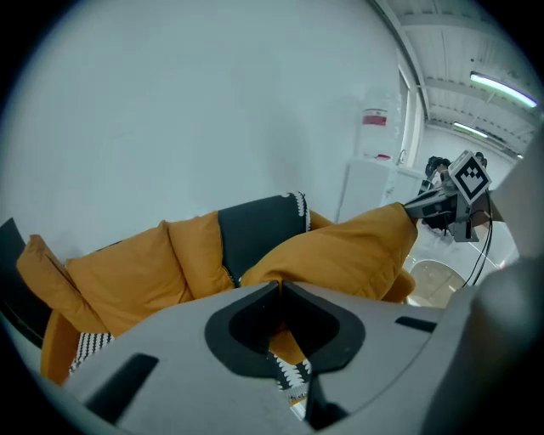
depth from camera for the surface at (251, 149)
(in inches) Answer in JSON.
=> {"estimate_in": 19.0}
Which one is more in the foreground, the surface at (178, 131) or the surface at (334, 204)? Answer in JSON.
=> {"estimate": "surface at (178, 131)"}
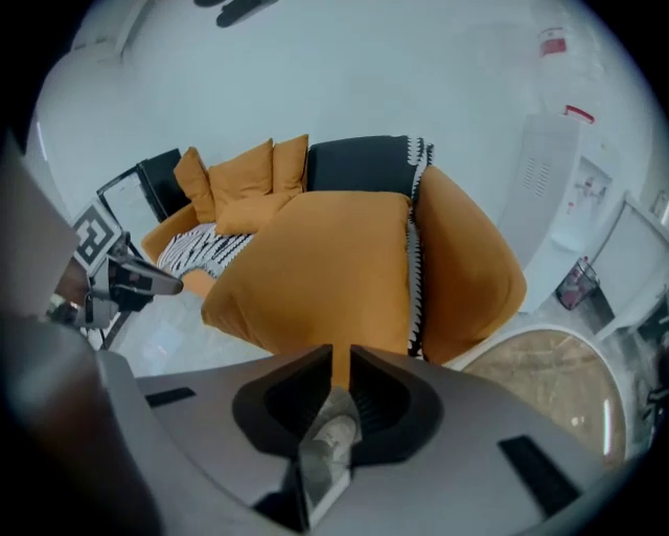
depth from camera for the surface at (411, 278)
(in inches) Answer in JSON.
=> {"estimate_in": 13.1}
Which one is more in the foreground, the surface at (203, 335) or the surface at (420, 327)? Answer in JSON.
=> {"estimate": "surface at (420, 327)"}
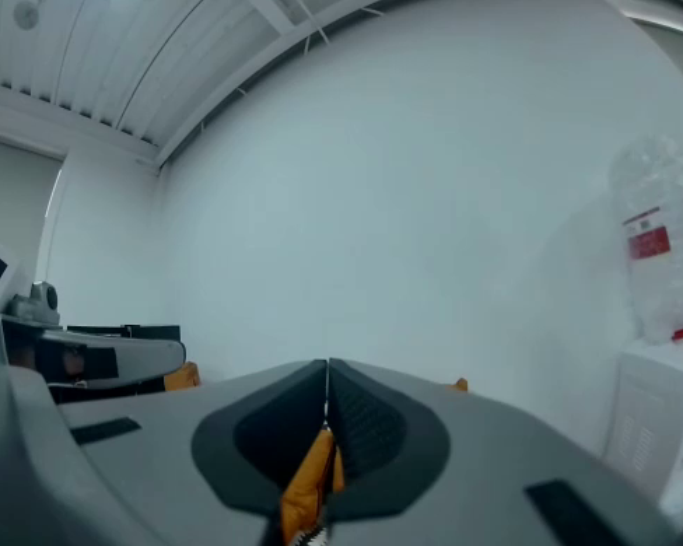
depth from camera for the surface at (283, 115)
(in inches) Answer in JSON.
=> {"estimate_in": 38.9}
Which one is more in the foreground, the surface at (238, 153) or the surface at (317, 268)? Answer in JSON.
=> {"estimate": "surface at (317, 268)"}
